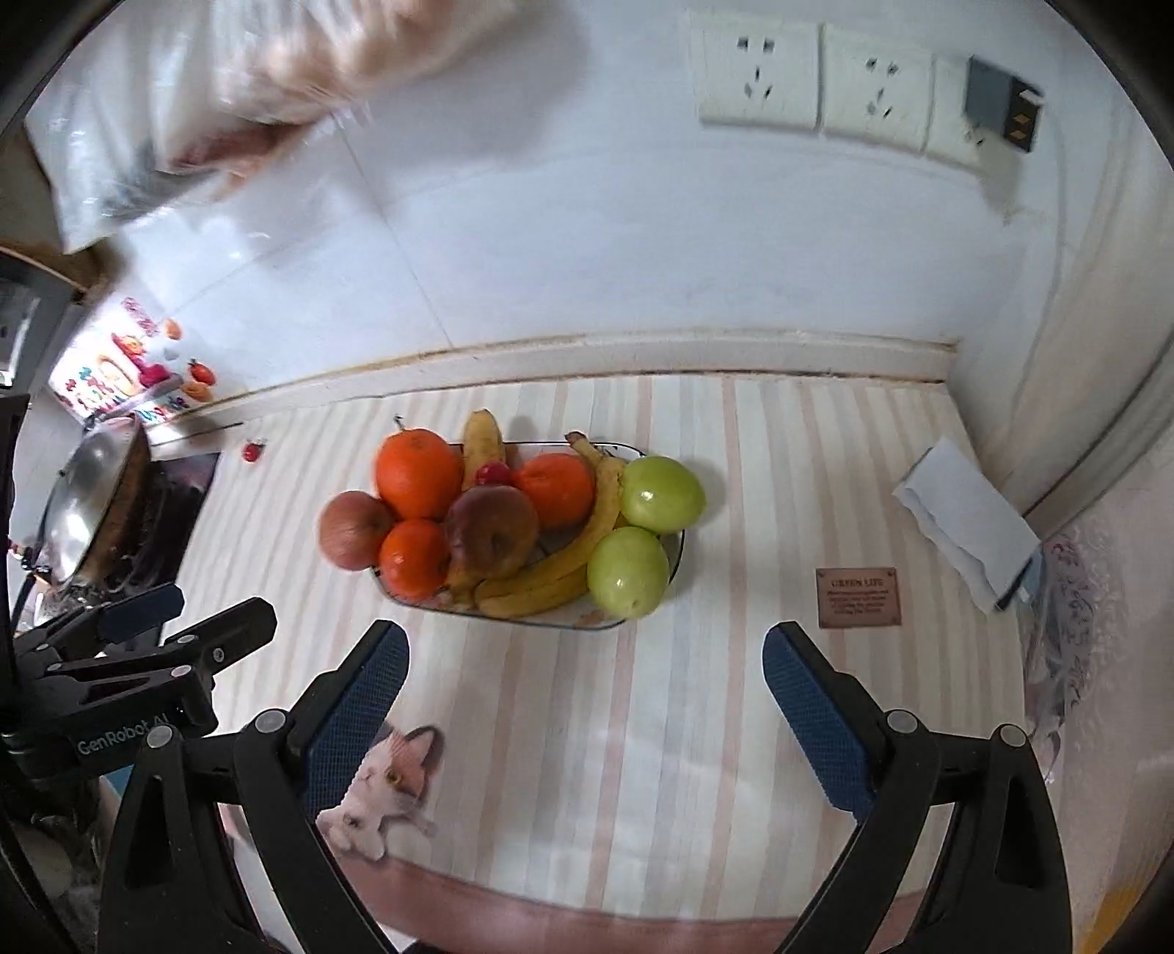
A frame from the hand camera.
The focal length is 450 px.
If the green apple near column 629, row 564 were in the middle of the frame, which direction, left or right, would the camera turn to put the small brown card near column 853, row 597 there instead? Right
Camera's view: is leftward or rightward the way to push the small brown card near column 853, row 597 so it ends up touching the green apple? Leftward
